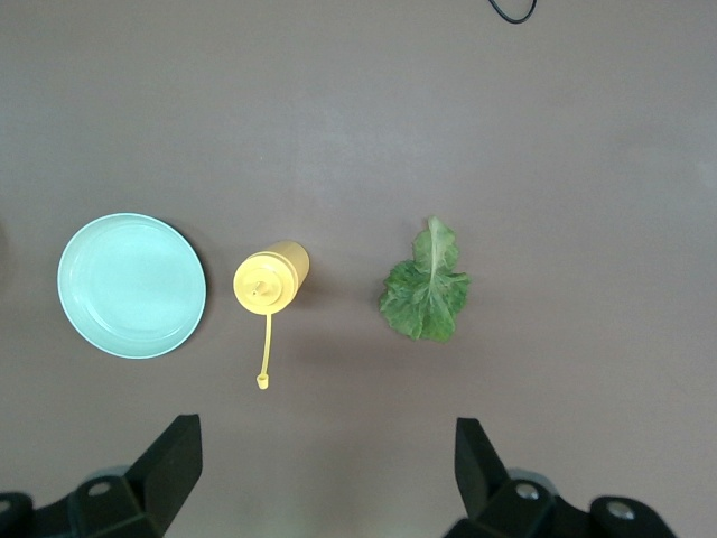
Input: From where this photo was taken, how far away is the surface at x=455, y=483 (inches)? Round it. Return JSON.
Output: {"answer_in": 25}
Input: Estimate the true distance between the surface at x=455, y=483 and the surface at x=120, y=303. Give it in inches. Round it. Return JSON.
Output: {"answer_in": 22}
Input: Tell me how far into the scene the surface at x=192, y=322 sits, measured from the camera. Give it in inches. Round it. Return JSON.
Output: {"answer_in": 23}
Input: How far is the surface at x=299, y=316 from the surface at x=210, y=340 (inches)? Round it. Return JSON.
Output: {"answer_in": 5}
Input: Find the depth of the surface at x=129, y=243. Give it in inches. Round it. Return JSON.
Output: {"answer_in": 23}
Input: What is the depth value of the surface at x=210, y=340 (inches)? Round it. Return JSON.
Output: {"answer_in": 24}
